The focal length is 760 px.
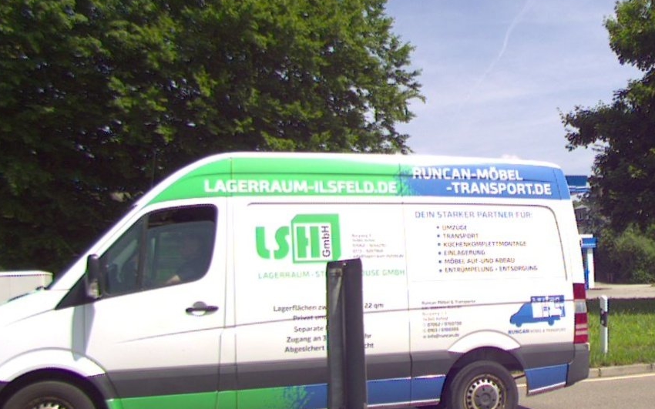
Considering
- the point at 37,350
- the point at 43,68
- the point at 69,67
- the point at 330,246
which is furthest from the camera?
the point at 43,68

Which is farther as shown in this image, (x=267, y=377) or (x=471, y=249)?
(x=471, y=249)

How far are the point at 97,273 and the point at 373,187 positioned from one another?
242 cm

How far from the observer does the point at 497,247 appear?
23.6 feet

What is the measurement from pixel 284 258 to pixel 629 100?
62.5 ft

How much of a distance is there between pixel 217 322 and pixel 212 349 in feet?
0.74

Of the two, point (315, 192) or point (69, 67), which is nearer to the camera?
point (315, 192)

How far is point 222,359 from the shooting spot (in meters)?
6.66

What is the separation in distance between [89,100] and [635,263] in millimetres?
60326

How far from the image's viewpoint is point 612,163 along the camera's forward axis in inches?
1022

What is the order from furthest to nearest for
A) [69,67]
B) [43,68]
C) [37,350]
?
[43,68]
[69,67]
[37,350]

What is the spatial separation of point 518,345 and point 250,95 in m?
11.2

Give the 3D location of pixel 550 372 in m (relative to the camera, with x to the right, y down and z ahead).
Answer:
(2.15, 1.57, 7.11)

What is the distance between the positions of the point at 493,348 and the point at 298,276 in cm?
206

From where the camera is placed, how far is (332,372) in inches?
264

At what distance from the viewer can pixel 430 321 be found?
274 inches

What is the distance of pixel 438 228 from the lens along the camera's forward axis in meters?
7.16

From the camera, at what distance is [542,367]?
7.08m

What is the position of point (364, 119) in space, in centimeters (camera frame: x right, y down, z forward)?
(113, -237, 2281)

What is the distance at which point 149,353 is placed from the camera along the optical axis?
6.59 metres

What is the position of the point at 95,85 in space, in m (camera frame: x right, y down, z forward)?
(-5.01, -2.51, 18.49)

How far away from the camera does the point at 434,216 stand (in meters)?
7.18

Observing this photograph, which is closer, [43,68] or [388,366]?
[388,366]
